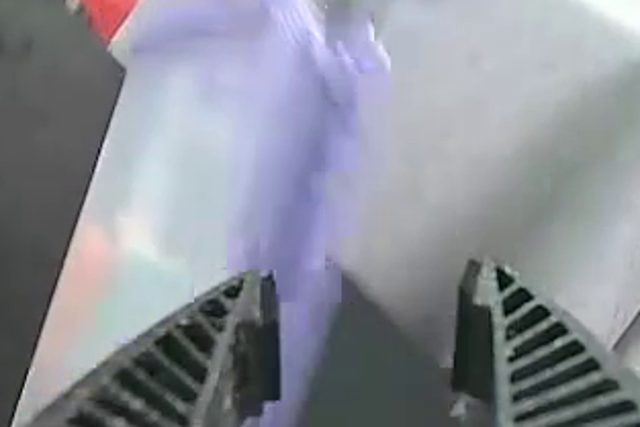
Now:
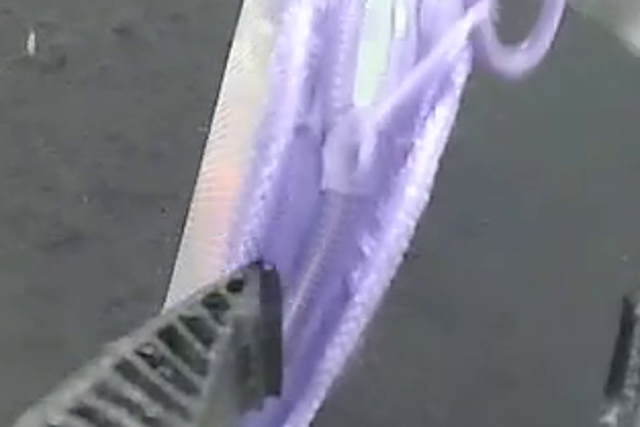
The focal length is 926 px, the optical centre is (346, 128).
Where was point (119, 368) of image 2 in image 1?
on the gripper
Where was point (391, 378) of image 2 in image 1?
out of view
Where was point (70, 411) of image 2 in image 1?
on the gripper
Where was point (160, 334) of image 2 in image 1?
on the gripper
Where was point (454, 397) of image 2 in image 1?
out of view
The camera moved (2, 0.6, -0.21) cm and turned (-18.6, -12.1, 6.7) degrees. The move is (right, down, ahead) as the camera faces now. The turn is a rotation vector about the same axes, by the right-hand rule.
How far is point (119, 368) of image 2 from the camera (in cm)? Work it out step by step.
Match in image 1: it moves with the camera, so can't triangulate
Estimated depth: about 10.8 cm
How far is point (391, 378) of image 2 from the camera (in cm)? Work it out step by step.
Match in image 1: out of view, so can't triangulate
Estimated depth: about 32.7 cm
